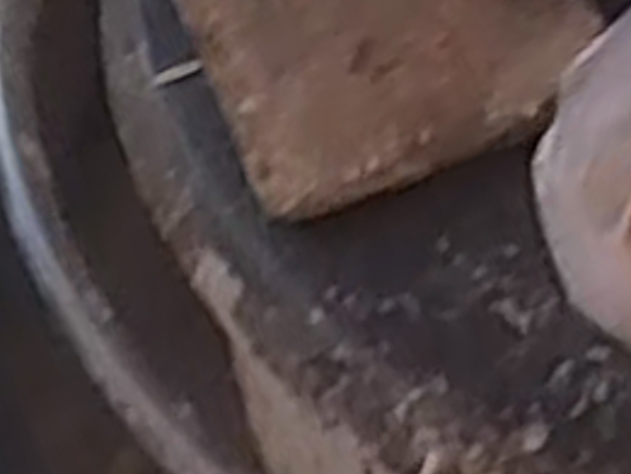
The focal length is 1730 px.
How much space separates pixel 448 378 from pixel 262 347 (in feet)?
0.257

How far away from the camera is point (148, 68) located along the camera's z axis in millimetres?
748

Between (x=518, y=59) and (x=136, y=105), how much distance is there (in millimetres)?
167

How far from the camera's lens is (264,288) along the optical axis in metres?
0.675

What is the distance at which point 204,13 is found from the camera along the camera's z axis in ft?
2.430

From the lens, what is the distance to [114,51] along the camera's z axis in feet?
2.555

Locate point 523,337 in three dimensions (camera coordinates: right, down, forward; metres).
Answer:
(0.077, 0.037, 0.640)

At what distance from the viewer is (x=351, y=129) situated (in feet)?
2.267

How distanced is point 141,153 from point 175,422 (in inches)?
5.23

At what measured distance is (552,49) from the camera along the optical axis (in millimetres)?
704

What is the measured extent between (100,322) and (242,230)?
0.231 ft

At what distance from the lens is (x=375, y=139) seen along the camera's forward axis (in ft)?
2.249

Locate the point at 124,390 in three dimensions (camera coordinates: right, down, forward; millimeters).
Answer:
(-74, 60, 678)

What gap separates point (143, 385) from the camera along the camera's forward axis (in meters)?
0.679

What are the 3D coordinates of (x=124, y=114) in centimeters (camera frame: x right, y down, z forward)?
(-8.3, -5.3, 75.8)

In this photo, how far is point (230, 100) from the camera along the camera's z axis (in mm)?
713
